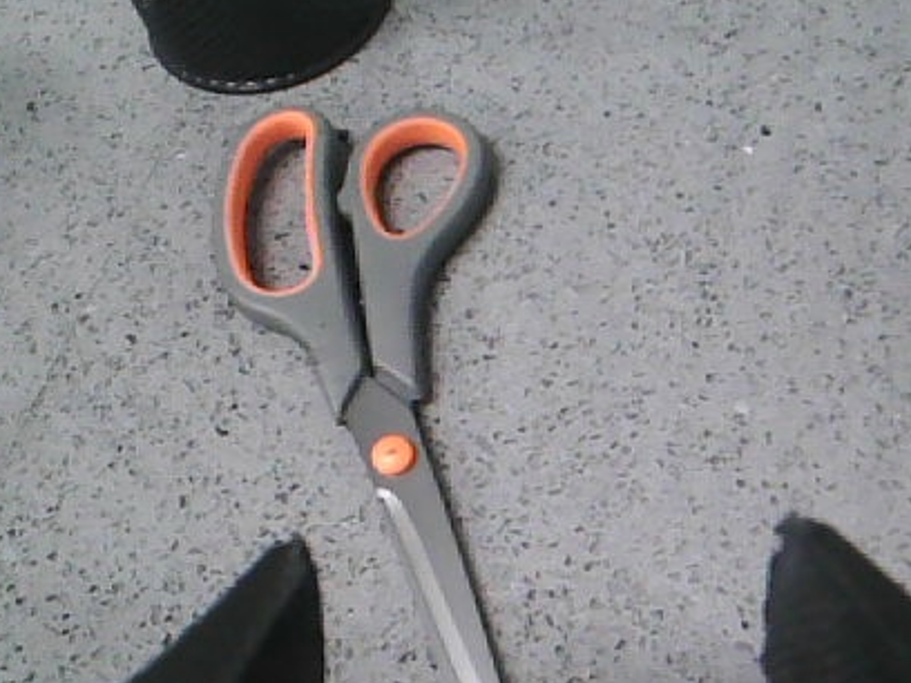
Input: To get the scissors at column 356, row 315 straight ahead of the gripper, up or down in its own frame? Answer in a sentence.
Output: It's down.
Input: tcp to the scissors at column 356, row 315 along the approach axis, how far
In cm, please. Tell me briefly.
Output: Approx. 16.6 cm.
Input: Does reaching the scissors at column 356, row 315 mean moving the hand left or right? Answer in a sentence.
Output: That's left.
